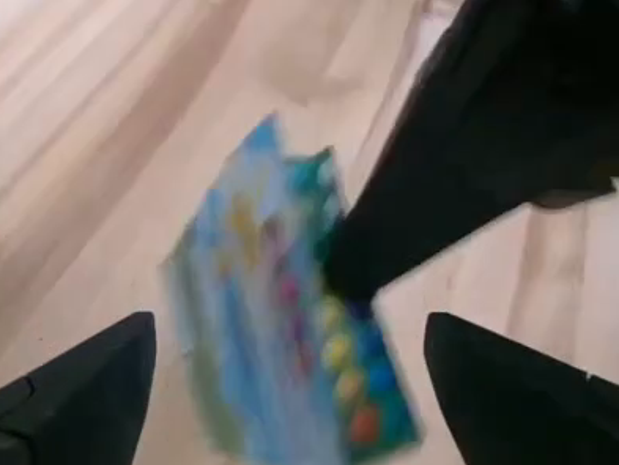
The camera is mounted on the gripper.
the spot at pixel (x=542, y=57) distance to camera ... 0.114 m
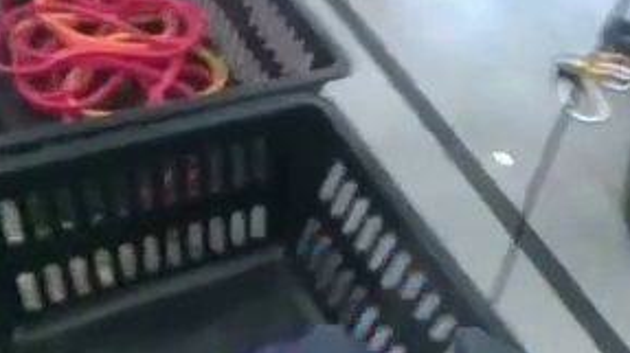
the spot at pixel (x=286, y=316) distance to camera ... 0.215 m
